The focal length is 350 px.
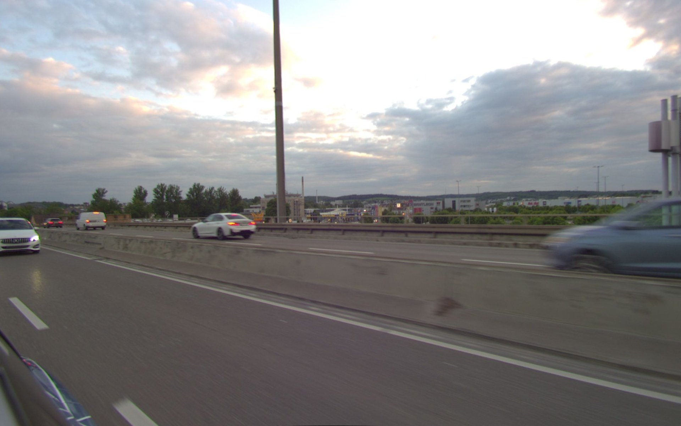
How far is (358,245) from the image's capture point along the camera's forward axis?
15.0 metres

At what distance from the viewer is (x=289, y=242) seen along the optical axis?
17048 millimetres

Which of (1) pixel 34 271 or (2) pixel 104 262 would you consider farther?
(2) pixel 104 262

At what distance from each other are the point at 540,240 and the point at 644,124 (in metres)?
53.5

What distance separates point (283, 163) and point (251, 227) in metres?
13.1

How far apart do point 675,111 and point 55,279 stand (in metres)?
66.0

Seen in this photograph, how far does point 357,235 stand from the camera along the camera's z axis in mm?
18175

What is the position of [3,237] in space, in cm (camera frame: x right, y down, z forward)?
(-1457, 111, 1552)

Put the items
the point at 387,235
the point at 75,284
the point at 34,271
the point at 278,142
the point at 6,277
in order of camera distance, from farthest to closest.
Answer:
the point at 278,142 → the point at 387,235 → the point at 34,271 → the point at 6,277 → the point at 75,284

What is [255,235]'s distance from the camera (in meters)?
18.0

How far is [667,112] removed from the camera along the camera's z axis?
4842cm

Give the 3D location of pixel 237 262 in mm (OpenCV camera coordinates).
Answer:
(-2405, 1210, 8722)

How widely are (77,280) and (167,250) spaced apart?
2950 mm

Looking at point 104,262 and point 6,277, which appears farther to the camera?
point 104,262

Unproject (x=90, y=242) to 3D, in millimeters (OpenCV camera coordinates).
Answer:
(-11830, 1445, 17083)

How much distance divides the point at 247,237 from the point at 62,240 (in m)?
11.6

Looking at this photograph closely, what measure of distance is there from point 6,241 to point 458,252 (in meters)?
19.0

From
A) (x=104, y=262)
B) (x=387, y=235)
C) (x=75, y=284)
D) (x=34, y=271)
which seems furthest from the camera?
(x=387, y=235)

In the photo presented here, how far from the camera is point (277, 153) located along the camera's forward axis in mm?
30014

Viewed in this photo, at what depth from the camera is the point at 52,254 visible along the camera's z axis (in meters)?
15.0

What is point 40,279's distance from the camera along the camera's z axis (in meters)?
8.74

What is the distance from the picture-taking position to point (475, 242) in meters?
13.6

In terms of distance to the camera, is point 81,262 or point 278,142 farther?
point 278,142
